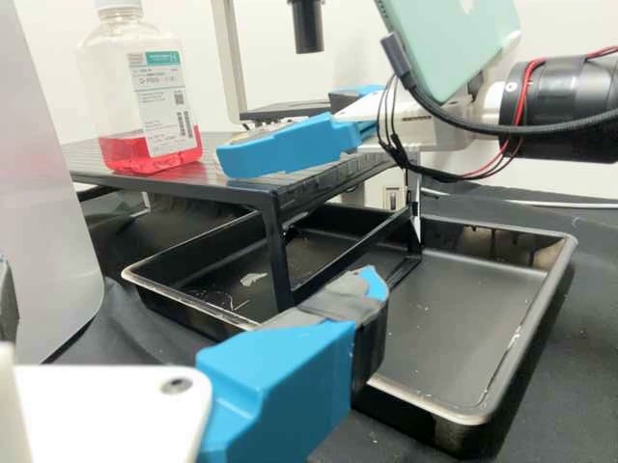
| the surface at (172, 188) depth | 35 centimetres |
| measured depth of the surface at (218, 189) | 32 centimetres |
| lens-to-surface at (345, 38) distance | 76 centimetres |
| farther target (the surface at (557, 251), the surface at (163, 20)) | the surface at (163, 20) |
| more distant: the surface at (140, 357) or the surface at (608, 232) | the surface at (608, 232) |
